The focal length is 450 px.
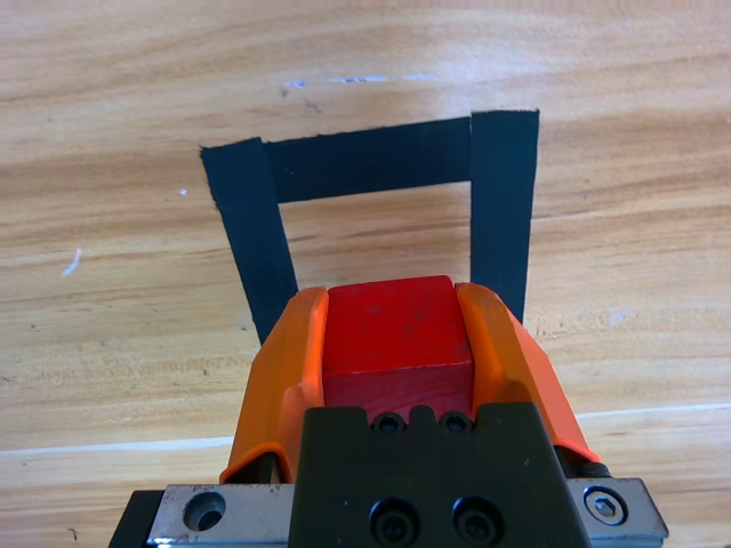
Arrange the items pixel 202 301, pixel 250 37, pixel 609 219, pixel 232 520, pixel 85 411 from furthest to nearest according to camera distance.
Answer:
pixel 85 411 > pixel 202 301 > pixel 609 219 > pixel 250 37 > pixel 232 520

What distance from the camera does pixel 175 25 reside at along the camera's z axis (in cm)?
12.1

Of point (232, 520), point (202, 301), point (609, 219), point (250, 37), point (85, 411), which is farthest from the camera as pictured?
point (85, 411)

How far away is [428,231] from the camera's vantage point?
5.95 inches

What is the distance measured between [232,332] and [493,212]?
4.20 inches

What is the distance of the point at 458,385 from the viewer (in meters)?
0.119

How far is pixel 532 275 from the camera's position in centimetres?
15.9

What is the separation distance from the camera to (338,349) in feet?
0.400

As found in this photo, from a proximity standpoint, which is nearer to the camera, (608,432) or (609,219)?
(609,219)

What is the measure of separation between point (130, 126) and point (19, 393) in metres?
0.139

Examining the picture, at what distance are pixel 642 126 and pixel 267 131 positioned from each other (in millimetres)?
112

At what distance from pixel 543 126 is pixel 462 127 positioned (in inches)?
0.94

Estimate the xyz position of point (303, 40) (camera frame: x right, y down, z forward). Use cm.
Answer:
(-1.7, -6.5, 12.2)

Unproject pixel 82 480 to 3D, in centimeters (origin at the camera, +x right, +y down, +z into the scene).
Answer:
(-14.3, 10.3, 22.6)

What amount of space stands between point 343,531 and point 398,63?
11.5 cm

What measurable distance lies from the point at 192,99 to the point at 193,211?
36 millimetres

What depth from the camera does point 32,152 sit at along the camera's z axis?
0.140 m

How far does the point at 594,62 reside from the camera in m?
0.123

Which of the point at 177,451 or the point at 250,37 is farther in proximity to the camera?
the point at 177,451

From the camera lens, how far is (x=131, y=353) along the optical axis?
0.181m

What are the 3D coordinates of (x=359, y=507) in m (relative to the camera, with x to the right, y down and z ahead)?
(-0.001, 0.033, 0.064)

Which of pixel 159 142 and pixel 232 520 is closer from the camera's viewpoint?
pixel 232 520

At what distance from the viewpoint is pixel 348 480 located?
6.8cm
